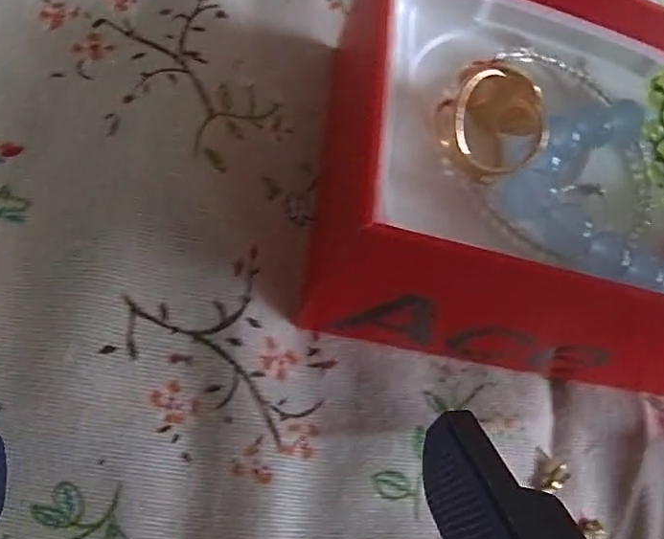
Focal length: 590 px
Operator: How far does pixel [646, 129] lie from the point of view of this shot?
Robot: about 173mm
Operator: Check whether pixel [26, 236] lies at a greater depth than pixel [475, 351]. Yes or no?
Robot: no
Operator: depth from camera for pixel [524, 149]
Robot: about 162mm
